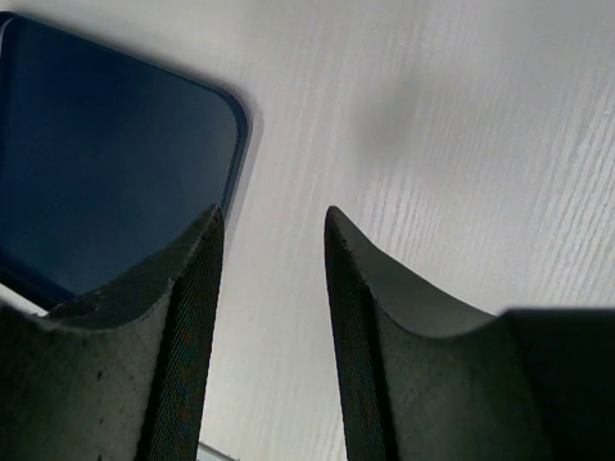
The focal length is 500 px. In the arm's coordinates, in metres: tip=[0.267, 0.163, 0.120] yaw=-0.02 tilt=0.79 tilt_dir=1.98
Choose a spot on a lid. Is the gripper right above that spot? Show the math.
Lid: pixel (102, 149)
Going straight down, the gripper lands at: (358, 160)
Error right in the image: about -0.157 m
Error up in the image: about -0.005 m (measured parallel to the ground, though from here the point appears above the landing spot)
Image right, in the arm's axes = (cos(yaw), sin(yaw)) = (cos(-0.02), sin(-0.02)) = (1.000, -0.020)
Image up, in the arm's axes = (-sin(yaw), cos(yaw)) = (0.020, 1.000)
Move = error right * image right + error up * image up = -0.157 * (1.000, -0.020) + (-0.005) * (0.020, 1.000) = (-0.157, -0.002) m
Goal = tip + move = (0.267, 0.163) + (-0.157, -0.002) = (0.110, 0.161) m
Distance to move = sqrt((-0.157)^2 + (-0.002)^2) = 0.157 m
Lined up (within 0.02 m)? 0.157 >= 0.02, so no
